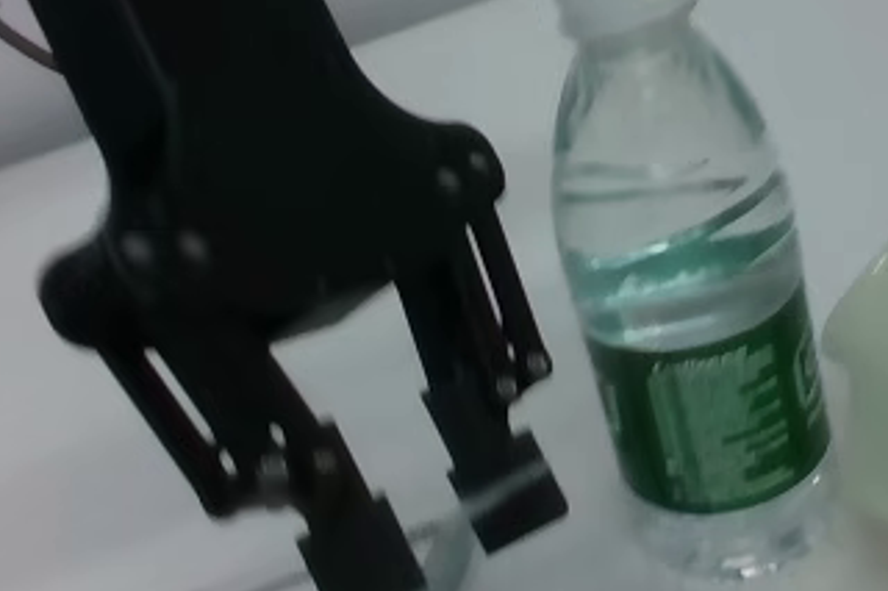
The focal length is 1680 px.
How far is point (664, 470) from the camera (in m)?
0.43
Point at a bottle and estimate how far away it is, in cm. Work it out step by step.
Location: (672, 209)
Endpoints: (568, 274), (791, 218)
Span in pixels = sqrt((791 - 568)^2 + (274 - 218)^2) = 230 px
True span ≈ 5.7 cm
Depth = focal length * true span / span in pixels = 1680 * 5.7 / 230 = 41.6 cm
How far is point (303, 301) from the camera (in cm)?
31.6
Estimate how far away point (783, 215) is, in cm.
41.4
